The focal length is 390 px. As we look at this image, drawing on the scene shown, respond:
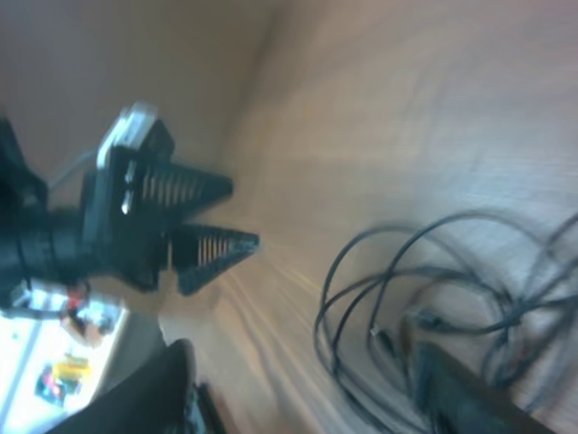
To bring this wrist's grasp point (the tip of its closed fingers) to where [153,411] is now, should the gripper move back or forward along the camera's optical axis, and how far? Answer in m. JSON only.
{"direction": "back", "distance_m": 0.024}

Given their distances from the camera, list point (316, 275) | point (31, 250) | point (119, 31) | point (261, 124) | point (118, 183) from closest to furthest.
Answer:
point (118, 183), point (31, 250), point (316, 275), point (261, 124), point (119, 31)

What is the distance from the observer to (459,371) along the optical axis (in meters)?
0.073

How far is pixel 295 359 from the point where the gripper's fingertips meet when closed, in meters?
0.323

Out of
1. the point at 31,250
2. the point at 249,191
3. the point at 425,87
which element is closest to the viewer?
the point at 31,250

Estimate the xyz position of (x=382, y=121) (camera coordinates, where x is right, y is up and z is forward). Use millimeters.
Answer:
(98, 100, 402)

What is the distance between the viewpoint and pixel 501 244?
0.801ft

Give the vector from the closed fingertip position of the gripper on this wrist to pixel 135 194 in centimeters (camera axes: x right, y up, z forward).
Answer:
(-9.9, 4.8, 15.1)

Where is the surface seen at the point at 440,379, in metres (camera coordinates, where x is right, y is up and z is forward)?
(0.030, -0.032, 0.076)

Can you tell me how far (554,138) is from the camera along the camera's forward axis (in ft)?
0.774

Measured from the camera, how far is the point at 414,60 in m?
0.388

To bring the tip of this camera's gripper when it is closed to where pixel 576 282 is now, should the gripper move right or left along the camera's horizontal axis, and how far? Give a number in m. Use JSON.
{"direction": "right", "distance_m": 0.150}

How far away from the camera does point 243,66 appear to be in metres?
0.910

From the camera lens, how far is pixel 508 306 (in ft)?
0.746

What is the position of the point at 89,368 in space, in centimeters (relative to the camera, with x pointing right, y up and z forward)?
(-100.3, -76.4, 201.5)

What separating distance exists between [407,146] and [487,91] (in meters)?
0.082

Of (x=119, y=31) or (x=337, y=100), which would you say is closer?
(x=337, y=100)

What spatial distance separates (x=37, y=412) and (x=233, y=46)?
2318 mm

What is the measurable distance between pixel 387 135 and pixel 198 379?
1.510 ft

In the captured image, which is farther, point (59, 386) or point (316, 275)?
point (59, 386)

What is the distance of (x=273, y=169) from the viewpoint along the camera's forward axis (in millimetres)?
614

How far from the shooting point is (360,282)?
1.152 feet

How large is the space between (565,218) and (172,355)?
0.748ft

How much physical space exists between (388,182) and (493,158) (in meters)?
0.106

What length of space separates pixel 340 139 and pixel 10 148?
0.321 metres

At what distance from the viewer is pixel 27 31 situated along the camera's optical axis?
0.766 metres
